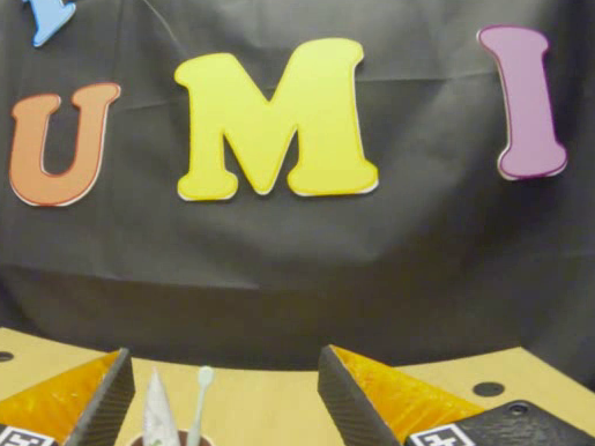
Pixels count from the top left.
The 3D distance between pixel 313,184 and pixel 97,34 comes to 0.693 m.
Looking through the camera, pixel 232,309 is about 0.640 m away.
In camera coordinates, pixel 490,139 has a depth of 0.560 m.
